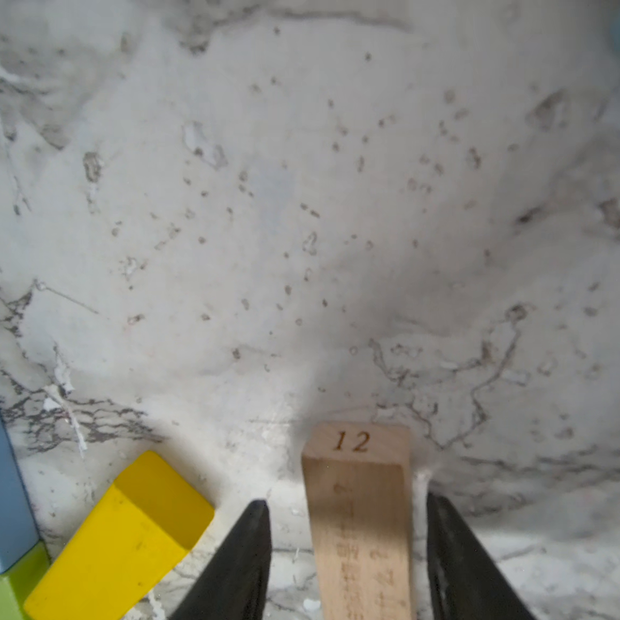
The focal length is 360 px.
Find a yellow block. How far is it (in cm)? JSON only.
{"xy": [145, 524], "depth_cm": 10.4}
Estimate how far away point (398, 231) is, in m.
0.078
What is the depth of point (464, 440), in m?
0.089
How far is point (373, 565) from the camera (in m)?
0.095
